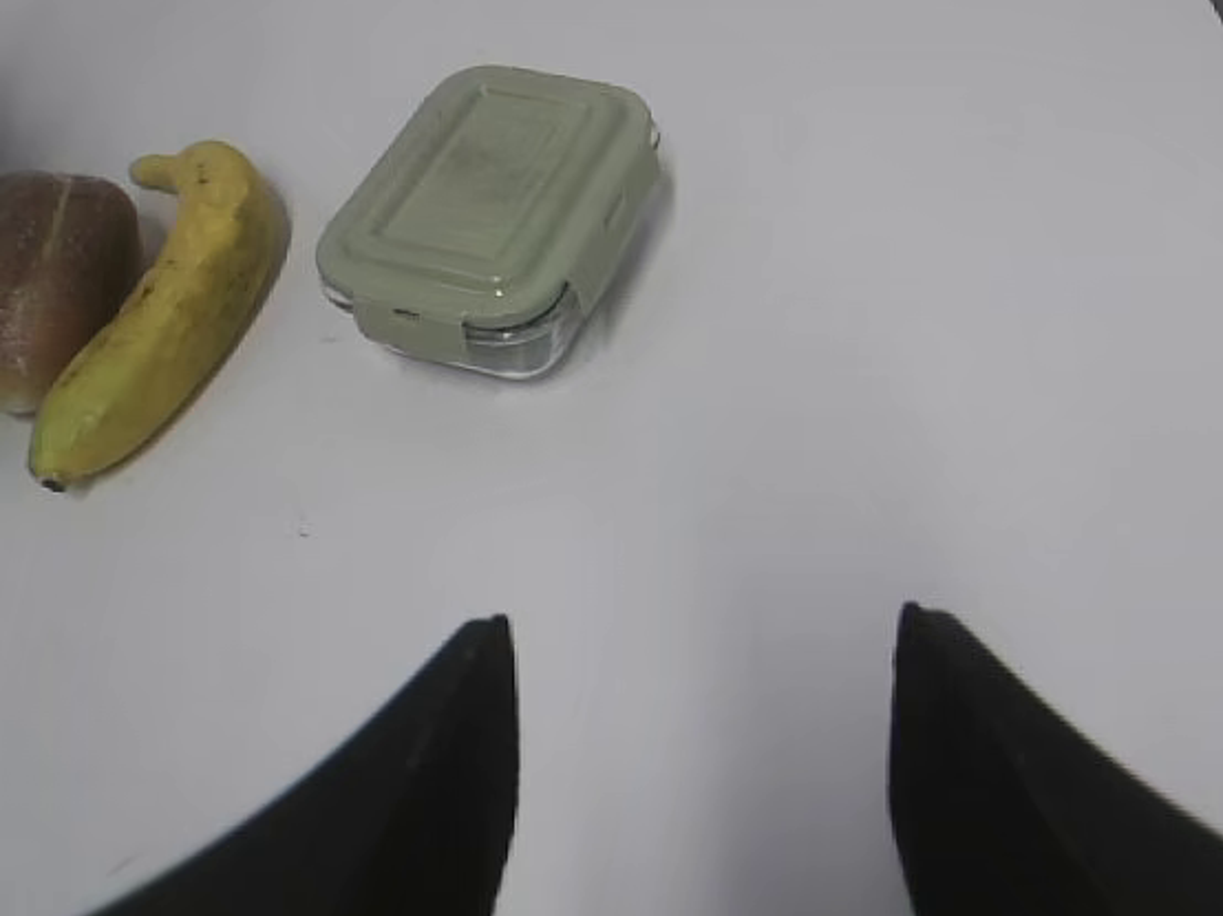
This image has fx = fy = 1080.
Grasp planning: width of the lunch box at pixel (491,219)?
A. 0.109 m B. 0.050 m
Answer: A
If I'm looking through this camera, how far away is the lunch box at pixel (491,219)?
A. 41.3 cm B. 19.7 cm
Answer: A
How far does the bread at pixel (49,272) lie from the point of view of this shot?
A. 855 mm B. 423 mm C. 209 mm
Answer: B
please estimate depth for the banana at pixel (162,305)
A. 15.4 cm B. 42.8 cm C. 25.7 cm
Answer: B
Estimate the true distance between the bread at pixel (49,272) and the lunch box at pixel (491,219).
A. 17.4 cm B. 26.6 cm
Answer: A
